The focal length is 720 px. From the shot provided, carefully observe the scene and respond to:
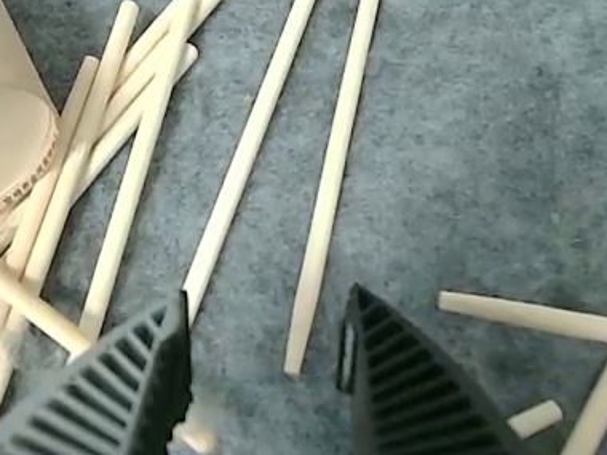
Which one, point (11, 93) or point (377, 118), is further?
point (377, 118)

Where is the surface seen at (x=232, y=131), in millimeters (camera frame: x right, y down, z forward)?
(-20, -27, 201)

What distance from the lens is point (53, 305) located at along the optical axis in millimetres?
185

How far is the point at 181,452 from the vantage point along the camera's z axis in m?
0.17

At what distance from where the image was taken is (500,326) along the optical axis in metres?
0.18

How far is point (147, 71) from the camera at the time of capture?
204 mm

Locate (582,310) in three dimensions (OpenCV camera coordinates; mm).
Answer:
(66, 20, 176)

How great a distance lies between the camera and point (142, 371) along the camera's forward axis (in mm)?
106

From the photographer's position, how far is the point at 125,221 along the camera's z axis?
188 millimetres

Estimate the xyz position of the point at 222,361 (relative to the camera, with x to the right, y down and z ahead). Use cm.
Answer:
(-2.0, 3.3, 17.8)

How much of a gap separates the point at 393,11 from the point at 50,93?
0.10 metres

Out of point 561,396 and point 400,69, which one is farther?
point 400,69

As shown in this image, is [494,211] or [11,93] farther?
[494,211]

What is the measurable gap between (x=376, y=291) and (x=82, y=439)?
10.2cm

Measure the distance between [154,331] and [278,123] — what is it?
0.324 ft

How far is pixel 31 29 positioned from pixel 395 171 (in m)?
0.12

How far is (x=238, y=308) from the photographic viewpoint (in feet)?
0.60

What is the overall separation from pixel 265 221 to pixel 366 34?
0.205 ft

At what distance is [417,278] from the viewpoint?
182mm

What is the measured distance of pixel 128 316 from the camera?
7.12 inches

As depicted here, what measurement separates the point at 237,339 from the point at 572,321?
79mm
